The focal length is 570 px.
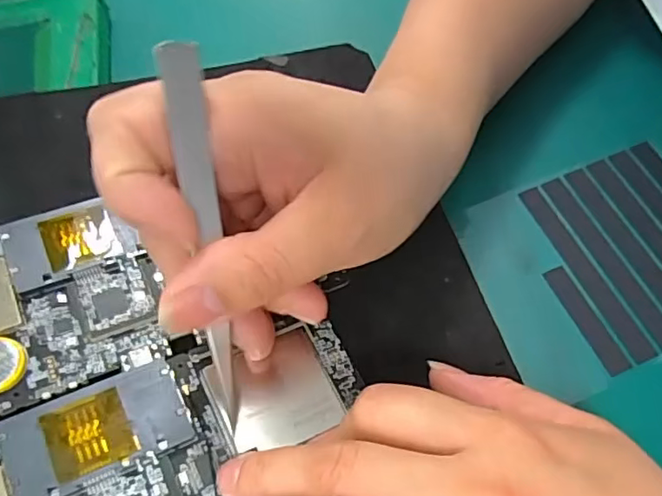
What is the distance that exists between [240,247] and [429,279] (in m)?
0.097

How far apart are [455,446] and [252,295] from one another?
0.071 m

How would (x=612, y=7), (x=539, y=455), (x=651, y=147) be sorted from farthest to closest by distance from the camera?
1. (x=612, y=7)
2. (x=651, y=147)
3. (x=539, y=455)

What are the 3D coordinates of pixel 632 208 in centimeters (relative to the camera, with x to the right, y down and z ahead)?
(13.8, -1.7, 25.9)

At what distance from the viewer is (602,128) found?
278 mm

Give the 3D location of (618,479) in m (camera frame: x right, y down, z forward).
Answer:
(0.078, 0.063, 0.147)

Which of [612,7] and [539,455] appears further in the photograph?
[612,7]

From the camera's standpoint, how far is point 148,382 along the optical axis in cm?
20.1

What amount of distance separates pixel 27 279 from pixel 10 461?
6.8 centimetres

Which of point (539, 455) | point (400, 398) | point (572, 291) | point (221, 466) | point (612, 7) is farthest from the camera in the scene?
point (612, 7)

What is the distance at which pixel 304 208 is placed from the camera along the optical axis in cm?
16.9

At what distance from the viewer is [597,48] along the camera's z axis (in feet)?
0.954

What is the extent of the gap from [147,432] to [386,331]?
95mm

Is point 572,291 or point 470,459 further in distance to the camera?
point 572,291

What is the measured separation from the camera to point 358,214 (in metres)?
0.174

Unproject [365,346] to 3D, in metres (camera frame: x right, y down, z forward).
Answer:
(0.014, 0.039, 0.220)

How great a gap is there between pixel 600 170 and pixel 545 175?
27mm

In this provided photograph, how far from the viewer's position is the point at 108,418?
0.193 metres

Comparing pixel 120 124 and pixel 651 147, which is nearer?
pixel 120 124

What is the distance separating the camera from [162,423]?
193 mm

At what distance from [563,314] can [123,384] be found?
175 millimetres

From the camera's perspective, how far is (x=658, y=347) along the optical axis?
0.221 metres

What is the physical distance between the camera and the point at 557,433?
0.507 ft
